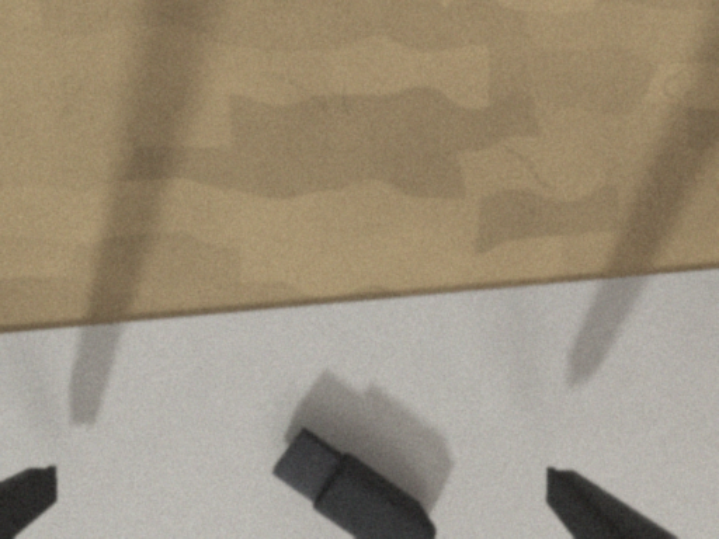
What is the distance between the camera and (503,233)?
4.94 inches

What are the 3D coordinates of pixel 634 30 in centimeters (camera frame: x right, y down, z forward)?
(6.7, -5.9, 12.5)

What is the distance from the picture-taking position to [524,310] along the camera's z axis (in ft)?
0.412

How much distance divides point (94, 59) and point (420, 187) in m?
0.081

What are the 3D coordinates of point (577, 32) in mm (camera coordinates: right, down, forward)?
(53, -57, 124)

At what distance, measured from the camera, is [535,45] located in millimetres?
124

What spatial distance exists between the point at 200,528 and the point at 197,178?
84mm

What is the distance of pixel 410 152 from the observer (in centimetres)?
12.3

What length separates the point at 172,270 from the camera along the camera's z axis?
0.121 meters

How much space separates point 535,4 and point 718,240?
0.074m

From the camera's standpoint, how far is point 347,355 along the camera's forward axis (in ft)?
0.405

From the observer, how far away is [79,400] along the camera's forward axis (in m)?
0.120

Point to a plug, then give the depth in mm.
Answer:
(351, 491), 115 mm

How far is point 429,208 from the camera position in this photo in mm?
124

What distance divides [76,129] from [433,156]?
0.084 m
